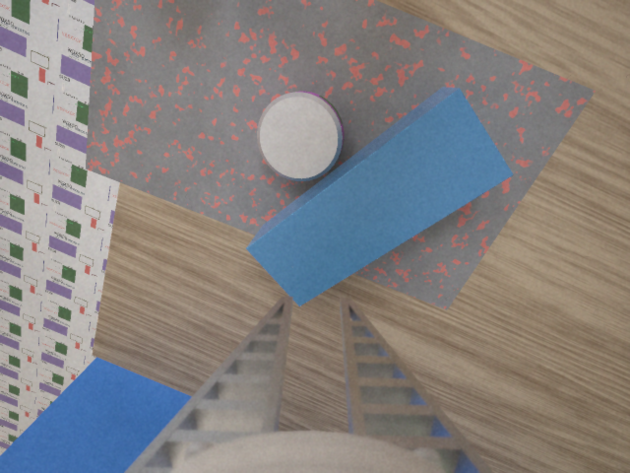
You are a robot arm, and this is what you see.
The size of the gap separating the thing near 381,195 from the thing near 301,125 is 7 millimeters.
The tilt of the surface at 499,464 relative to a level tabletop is 0°.
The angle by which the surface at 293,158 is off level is 0°.
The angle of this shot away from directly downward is 25°.
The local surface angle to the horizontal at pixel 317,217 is 0°.
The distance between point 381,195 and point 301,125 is 101 millimeters.
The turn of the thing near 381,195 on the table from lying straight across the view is 39°.
